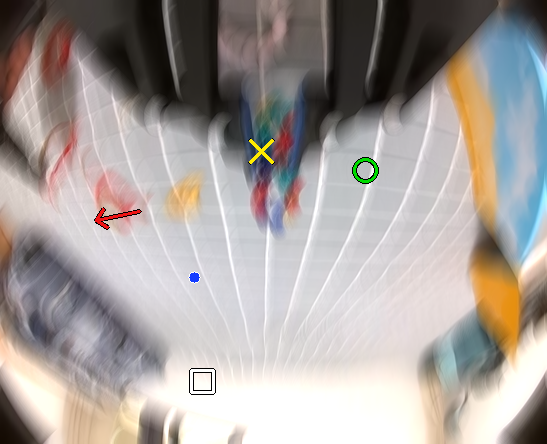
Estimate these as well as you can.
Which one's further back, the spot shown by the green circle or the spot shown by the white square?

The spot shown by the white square.

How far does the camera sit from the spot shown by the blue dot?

About 35.2 cm.

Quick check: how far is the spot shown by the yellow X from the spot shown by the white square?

About 117.5 cm.

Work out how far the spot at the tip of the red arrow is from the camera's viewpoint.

About 26.4 cm.

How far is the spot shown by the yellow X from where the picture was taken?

About 11.8 cm.

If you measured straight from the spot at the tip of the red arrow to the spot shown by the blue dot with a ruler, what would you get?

About 20.8 cm.

